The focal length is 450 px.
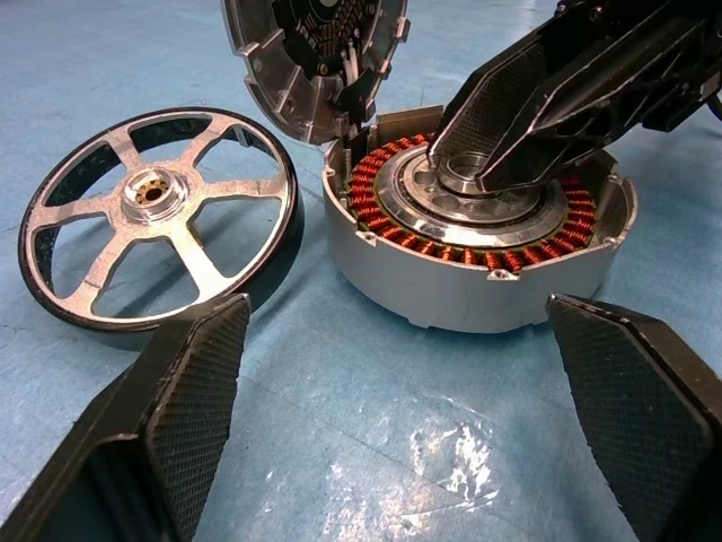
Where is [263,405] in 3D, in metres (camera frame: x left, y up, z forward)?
(0.026, -0.035, 0.115)

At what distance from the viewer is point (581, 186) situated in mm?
143

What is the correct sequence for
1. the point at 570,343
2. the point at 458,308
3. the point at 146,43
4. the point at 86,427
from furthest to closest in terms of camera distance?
the point at 146,43 → the point at 458,308 → the point at 570,343 → the point at 86,427

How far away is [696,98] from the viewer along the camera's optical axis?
0.426 ft

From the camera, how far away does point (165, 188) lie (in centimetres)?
13.2

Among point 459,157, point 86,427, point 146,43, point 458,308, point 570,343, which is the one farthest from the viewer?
point 146,43

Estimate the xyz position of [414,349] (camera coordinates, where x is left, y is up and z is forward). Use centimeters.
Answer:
(-1.5, -2.2, 12.9)

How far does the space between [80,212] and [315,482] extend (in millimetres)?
103

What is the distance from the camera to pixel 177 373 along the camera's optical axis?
67 mm

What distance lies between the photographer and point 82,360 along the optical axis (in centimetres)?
12.3

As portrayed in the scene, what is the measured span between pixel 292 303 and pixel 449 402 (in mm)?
57

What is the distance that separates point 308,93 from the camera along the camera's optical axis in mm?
129

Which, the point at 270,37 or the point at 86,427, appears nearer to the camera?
the point at 86,427

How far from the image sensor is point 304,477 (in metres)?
0.103

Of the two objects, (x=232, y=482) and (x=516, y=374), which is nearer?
(x=232, y=482)

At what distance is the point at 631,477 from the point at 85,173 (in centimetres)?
17.0

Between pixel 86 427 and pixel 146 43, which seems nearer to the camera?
pixel 86 427

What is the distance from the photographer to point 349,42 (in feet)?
0.464

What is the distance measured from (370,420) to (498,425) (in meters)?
0.033

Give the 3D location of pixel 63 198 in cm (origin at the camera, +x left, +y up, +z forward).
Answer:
(9.6, 2.4, 14.0)

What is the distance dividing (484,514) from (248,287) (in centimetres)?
8.0

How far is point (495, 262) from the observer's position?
11.7 cm

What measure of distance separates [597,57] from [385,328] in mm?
93
